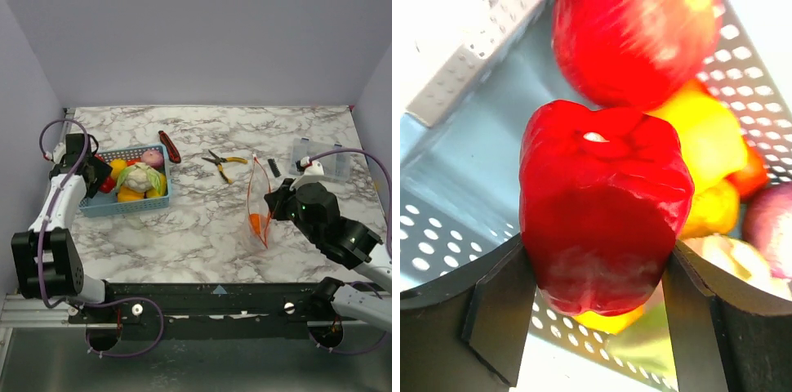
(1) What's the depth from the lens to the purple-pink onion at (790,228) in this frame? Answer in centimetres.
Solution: The purple-pink onion at (790,228) sits about 21.9 centimeters away.
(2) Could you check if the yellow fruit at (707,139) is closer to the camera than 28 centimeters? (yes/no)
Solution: yes
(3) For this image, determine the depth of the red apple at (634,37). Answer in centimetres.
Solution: About 14.8 centimeters from the camera.
